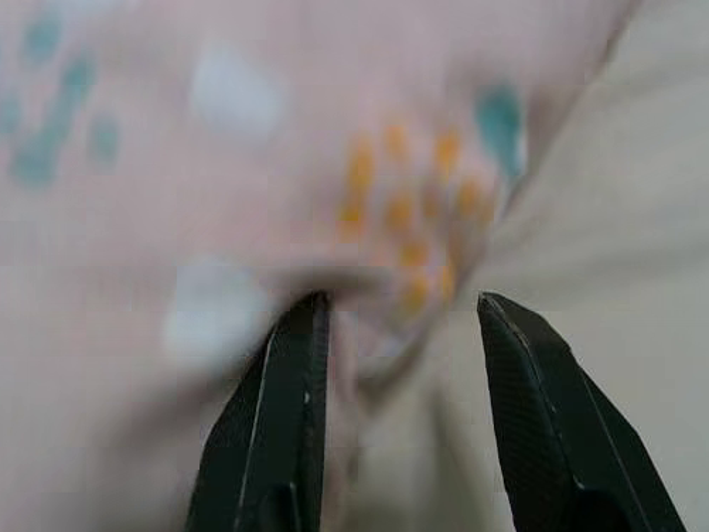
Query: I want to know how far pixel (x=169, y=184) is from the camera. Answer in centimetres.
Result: I'd say 8.9 centimetres.
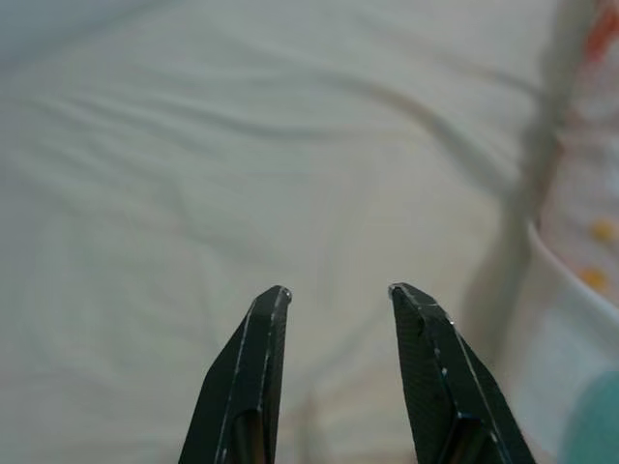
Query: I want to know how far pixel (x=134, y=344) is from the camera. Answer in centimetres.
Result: I'd say 34.5 centimetres.
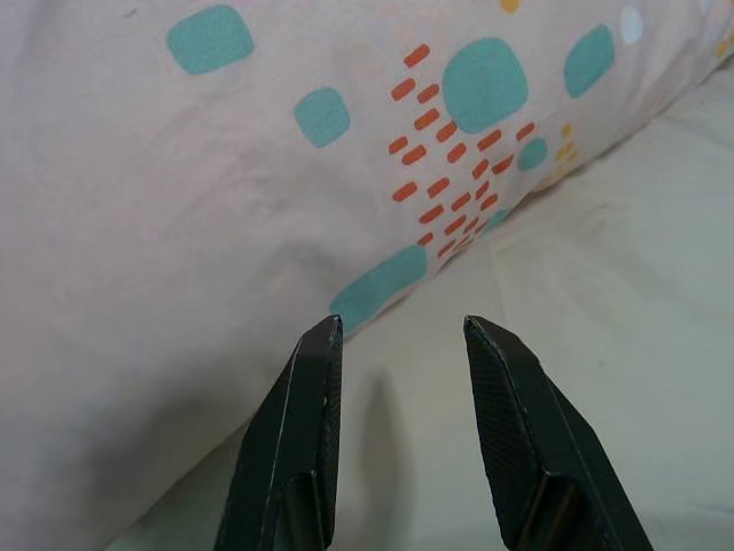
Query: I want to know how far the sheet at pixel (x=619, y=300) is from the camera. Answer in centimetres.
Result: I'd say 22.3 centimetres.
